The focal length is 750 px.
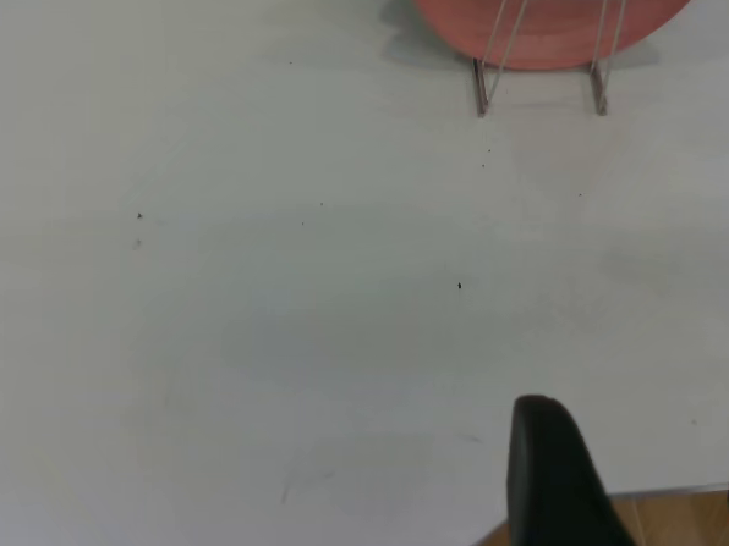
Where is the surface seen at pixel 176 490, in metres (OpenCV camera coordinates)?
(-0.104, 0.121, 0.418)

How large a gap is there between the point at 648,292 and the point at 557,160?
110 millimetres

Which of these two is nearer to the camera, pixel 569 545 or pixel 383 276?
pixel 569 545

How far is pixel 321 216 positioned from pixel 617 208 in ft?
0.64

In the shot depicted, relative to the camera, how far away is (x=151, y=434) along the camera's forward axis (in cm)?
43.3

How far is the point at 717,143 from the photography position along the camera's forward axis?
519mm

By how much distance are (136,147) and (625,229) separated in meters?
0.34

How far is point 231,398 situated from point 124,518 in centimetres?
8.6

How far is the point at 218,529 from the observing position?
1.340 ft

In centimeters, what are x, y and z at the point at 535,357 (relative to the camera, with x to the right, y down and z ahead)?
(10.3, 5.1, 45.1)

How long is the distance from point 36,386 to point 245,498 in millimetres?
145

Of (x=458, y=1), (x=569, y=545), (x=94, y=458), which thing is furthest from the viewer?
(x=458, y=1)

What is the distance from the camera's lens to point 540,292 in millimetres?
471

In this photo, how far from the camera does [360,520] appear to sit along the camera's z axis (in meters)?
0.41

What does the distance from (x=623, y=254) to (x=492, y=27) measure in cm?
18.6

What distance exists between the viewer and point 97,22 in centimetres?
58.0

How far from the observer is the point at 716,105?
1.754ft

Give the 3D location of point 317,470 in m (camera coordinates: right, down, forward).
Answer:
(-0.027, 0.112, 0.422)

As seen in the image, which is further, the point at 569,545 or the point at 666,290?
the point at 666,290

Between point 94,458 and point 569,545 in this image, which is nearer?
point 569,545

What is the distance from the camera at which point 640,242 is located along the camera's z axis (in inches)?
19.12

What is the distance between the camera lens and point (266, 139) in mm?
528

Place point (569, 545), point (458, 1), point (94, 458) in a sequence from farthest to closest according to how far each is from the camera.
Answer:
point (458, 1) > point (94, 458) > point (569, 545)
